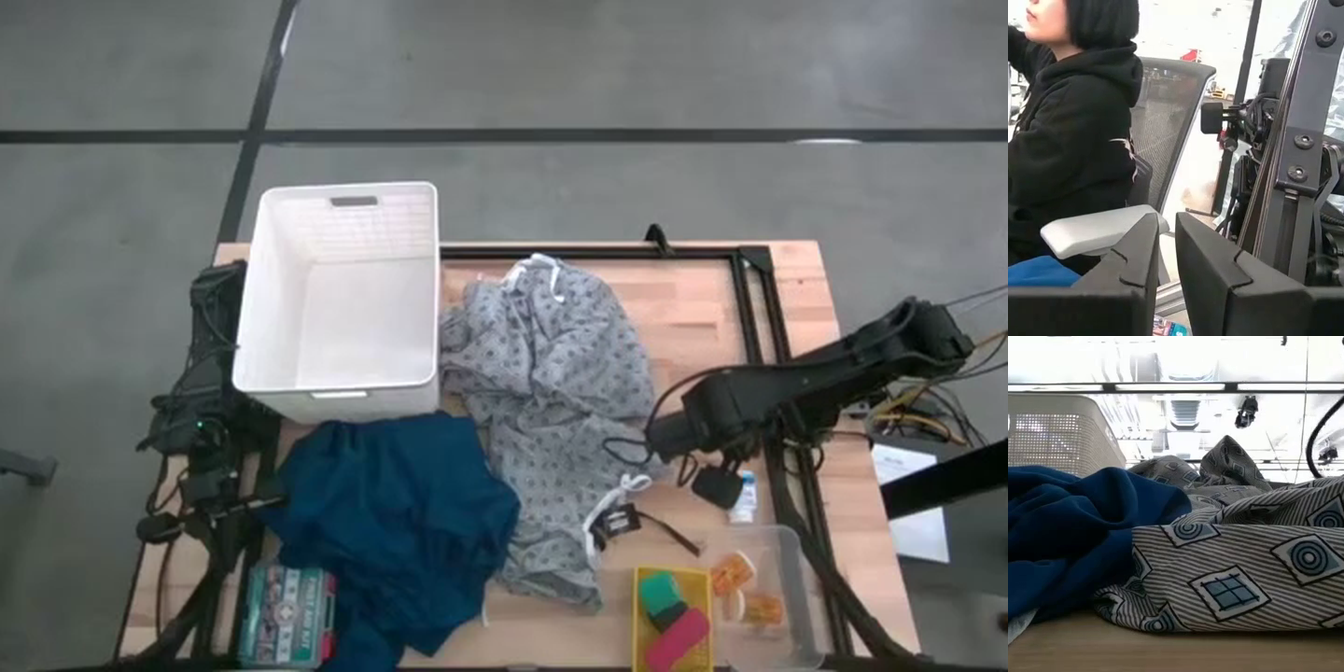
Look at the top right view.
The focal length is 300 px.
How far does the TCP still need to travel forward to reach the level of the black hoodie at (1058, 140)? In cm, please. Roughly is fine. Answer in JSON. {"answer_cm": 32}
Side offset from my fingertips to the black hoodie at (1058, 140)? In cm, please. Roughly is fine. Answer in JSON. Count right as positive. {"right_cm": -13}
